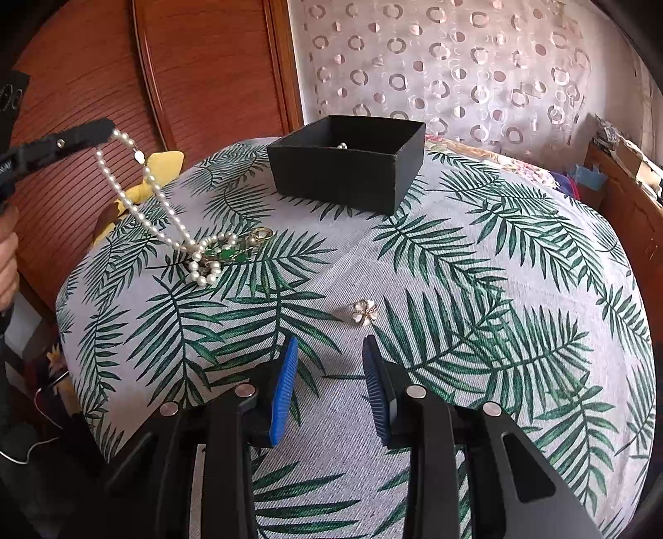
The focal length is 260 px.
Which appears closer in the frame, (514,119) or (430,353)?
(430,353)

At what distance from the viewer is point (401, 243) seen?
0.616ft

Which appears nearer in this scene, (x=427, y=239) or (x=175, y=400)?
(x=175, y=400)

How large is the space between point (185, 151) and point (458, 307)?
1046mm

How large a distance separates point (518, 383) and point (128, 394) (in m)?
0.25

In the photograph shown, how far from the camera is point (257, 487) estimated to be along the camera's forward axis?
8.9cm

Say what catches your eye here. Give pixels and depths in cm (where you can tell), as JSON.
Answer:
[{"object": "palm-leaf cloth", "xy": [497, 290], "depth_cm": 14.9}, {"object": "necklace", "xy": [196, 256]}, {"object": "flower earring", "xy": [365, 312], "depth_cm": 14.3}, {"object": "black box", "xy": [348, 162], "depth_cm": 19.2}]

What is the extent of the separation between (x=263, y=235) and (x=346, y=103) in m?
2.20

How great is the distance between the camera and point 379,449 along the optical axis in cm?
9.9

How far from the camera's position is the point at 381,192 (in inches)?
7.82

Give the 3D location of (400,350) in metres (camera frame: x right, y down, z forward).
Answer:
(0.038, 0.039, 0.133)

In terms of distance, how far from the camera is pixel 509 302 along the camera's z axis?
5.55 inches

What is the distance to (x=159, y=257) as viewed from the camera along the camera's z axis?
0.22 metres

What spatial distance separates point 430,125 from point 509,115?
0.67m

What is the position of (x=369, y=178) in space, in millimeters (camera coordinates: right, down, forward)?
(32, -82, 195)

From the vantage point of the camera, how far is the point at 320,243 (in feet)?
0.65

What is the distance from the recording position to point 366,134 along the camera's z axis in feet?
0.91

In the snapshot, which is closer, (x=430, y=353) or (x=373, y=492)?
(x=373, y=492)
